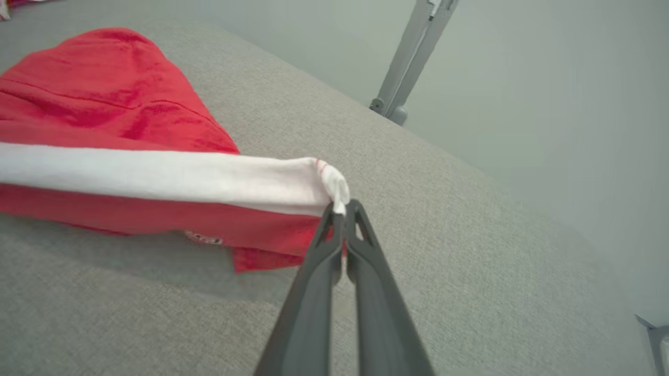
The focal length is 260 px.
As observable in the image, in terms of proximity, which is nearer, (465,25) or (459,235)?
(459,235)

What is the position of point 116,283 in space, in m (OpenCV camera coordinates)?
(-0.140, 0.062, 0.162)

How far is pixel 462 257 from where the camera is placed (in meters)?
0.25

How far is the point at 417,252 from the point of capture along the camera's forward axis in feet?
0.78

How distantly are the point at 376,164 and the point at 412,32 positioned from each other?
426 mm

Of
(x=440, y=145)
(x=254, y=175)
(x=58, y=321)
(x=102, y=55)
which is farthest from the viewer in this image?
(x=440, y=145)

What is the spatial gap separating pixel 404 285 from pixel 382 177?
11.7 centimetres

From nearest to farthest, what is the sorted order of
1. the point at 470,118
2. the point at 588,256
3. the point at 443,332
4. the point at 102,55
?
the point at 443,332 < the point at 102,55 < the point at 588,256 < the point at 470,118

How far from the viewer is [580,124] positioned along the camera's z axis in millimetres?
508

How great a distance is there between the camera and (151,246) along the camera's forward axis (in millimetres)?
179

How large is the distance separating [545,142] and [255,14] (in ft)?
2.61

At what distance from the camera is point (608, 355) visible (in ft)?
0.76

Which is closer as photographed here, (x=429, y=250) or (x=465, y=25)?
(x=429, y=250)

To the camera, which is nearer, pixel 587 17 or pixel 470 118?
pixel 587 17

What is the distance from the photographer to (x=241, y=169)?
4.15 inches

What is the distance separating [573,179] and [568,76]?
0.24 m

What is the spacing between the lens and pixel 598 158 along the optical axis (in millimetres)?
523

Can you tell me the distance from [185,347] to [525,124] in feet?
2.28

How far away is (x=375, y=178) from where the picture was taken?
28.0cm

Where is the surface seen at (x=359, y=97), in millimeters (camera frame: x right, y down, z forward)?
(73, -244, 706)

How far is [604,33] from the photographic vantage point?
41.6cm

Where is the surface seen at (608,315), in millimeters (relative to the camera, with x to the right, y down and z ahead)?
(303, 141, 266)

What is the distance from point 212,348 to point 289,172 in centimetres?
12.9
